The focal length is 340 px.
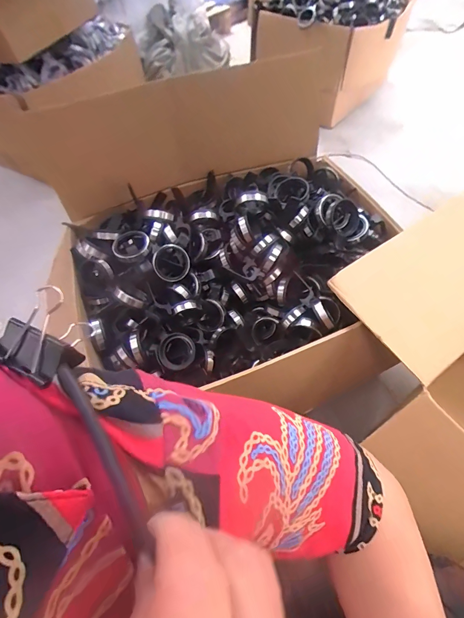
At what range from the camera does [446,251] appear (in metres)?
0.628

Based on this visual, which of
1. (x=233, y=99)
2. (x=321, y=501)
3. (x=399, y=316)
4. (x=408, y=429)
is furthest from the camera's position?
(x=233, y=99)

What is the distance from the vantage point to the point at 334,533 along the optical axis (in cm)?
21.6

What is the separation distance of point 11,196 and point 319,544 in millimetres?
1610

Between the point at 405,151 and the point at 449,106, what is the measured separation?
0.447m

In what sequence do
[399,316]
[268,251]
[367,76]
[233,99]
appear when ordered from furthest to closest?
1. [367,76]
2. [233,99]
3. [268,251]
4. [399,316]

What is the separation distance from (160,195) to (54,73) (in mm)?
782

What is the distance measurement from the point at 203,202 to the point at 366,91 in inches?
52.23

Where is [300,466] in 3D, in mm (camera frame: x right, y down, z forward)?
(40, 93, 200)

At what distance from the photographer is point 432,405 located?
1.604ft

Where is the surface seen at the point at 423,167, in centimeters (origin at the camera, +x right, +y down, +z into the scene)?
(84.5, -62.5, 149.8)

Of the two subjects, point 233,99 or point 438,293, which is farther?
point 233,99

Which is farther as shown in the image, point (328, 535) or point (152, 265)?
point (152, 265)

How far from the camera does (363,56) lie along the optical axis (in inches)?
56.12

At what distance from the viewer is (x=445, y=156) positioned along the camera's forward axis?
1494 millimetres

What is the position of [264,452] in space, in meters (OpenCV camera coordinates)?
(0.018, 0.078, 0.184)

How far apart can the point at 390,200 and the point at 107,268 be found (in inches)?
52.94

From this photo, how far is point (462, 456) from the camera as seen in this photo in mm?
467

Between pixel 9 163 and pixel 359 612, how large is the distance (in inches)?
67.34

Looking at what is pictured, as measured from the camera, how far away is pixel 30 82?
3.647ft

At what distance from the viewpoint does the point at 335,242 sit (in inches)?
26.95

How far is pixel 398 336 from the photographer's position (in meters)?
0.563

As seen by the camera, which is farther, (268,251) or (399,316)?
(268,251)
